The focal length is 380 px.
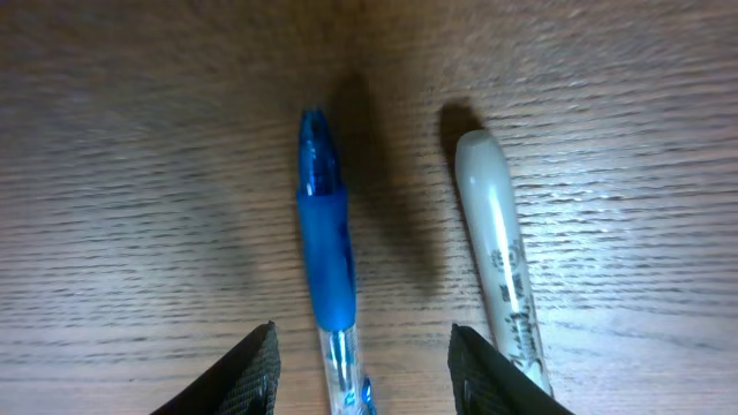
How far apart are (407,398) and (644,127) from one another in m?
0.107

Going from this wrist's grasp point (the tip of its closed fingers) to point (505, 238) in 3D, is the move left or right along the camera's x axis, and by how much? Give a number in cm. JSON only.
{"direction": "right", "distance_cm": 3.1}

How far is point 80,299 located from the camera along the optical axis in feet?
0.369

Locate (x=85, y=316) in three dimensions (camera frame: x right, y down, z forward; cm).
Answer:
(-8.8, 3.5, 11.6)

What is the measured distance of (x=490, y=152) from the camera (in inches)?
2.98

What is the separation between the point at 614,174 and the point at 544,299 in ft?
0.128

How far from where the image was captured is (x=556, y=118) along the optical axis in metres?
0.078

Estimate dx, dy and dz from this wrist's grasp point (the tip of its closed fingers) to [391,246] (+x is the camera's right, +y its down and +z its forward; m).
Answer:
(0.007, -0.025, 0.002)

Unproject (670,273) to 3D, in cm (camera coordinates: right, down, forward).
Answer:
(8.0, 1.8, 9.7)

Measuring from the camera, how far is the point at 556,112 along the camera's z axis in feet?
0.255

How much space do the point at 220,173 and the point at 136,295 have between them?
5.3cm

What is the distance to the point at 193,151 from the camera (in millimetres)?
86

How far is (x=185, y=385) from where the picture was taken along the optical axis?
13.2 centimetres

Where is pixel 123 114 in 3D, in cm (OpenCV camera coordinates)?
(-5.4, -2.0, 8.2)

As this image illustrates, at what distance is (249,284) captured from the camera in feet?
0.348

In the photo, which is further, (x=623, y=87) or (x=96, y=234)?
(x=96, y=234)

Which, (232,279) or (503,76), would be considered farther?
(232,279)

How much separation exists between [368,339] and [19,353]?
120 millimetres

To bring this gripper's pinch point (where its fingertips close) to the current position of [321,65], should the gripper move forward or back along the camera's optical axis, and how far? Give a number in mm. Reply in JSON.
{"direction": "back", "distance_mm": 20}

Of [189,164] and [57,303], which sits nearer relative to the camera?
[189,164]

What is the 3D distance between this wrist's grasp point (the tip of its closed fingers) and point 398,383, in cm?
4.1

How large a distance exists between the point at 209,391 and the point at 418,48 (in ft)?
0.236

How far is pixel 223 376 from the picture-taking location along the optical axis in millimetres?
66

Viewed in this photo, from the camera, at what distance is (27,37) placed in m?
0.075
